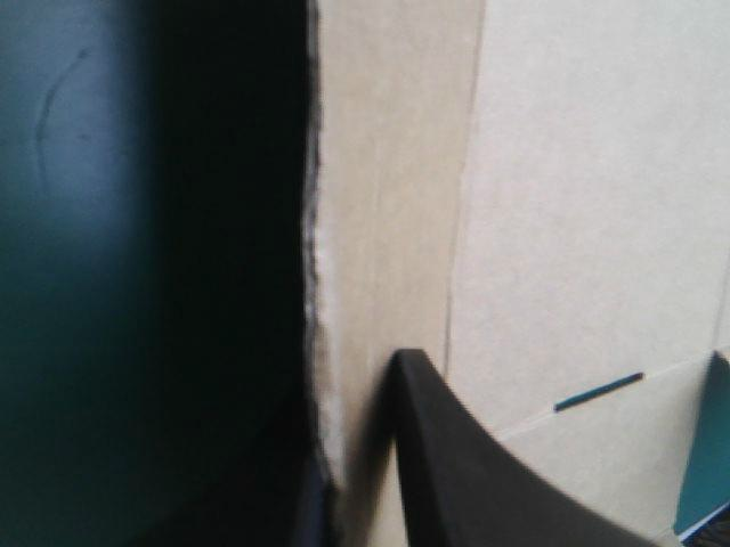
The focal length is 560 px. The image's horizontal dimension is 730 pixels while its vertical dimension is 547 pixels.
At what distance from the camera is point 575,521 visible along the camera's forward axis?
2.41 inches

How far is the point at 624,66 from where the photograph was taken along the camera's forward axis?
0.199m

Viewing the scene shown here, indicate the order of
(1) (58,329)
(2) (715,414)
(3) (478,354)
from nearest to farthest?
1. (1) (58,329)
2. (3) (478,354)
3. (2) (715,414)

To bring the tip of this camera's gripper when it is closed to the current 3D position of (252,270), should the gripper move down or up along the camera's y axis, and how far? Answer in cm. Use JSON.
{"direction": "up", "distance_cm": 2.6}

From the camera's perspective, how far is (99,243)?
11.4 cm

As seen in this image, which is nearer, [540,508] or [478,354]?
[540,508]

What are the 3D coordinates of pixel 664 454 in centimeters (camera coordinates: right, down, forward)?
(14.9, 10.2, 27.9)

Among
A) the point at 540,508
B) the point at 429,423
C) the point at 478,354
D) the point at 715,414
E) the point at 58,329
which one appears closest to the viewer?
the point at 540,508

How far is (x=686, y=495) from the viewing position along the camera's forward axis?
302mm

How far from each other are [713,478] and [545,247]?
0.202 m

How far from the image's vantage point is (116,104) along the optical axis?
11.1cm

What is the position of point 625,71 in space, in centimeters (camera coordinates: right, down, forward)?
(9.3, -6.2, 20.0)

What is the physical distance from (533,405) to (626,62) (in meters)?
0.128

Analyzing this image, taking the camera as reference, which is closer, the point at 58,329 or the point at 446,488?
the point at 446,488

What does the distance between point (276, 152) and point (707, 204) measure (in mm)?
212

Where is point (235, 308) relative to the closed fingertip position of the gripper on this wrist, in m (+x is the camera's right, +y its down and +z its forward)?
(-0.031, -0.017, 0.013)

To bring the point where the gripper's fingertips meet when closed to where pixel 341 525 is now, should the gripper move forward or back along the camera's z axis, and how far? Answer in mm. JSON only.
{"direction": "back", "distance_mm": 30}

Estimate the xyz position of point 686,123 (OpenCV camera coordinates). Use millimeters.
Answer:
(131, -49, 229)

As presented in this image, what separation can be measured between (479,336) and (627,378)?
0.327ft

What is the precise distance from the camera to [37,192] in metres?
0.106

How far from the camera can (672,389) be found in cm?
27.0

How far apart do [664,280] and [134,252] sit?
21.9 cm

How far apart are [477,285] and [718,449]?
0.665 feet

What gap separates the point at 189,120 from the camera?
119 mm

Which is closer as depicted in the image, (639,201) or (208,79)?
(208,79)

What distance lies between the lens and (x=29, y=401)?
0.370 feet

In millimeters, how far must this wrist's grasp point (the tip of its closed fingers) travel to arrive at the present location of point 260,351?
33
